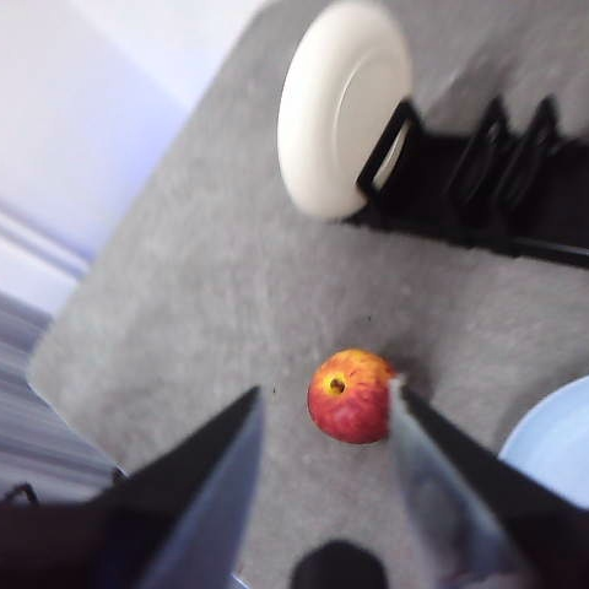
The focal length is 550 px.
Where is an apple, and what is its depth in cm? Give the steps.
Location: (350, 385)
Opposite edges: (343, 441), (356, 348)
Apparent span = √((356 − 343)² + (441 − 348)²) = 94 px
True span ≈ 7.2 cm
Distance from the camera = focal length × true span ÷ apparent span = 550 × 7.2 ÷ 94 = 42.1 cm
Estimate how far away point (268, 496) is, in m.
0.50
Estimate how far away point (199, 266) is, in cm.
72.5
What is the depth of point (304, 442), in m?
0.51
